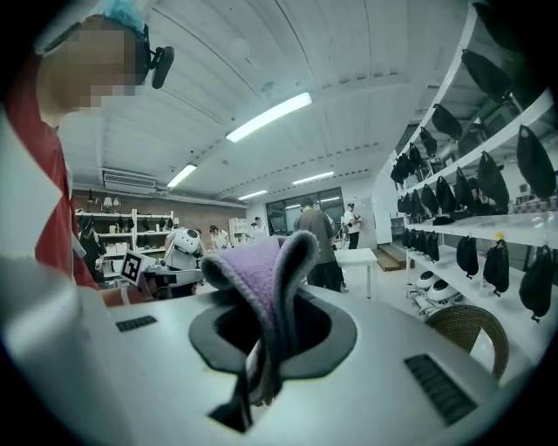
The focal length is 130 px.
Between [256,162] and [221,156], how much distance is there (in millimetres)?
883

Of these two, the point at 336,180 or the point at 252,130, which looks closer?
the point at 252,130

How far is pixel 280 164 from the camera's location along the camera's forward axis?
10.964 feet

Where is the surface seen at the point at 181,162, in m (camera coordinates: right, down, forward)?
(-2.136, -1.239, 2.405)

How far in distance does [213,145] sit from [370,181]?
4832 mm

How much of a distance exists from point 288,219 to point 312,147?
2895 mm

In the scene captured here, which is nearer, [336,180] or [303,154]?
[303,154]

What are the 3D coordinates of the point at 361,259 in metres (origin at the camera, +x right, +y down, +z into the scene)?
(0.939, 0.463, 1.298)

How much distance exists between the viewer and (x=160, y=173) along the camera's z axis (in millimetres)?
2559

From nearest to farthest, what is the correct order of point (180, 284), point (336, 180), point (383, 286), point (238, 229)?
point (180, 284), point (383, 286), point (336, 180), point (238, 229)

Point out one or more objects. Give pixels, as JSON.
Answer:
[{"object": "shelves", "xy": [476, 225]}]

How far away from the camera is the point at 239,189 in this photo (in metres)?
4.502

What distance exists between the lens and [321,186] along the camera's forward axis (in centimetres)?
477.5

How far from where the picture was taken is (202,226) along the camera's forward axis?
4447 millimetres

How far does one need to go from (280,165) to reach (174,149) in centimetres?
252.9

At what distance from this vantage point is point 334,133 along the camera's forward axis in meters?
2.213

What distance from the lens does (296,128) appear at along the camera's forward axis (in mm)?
2049

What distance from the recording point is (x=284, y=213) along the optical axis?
505.9cm
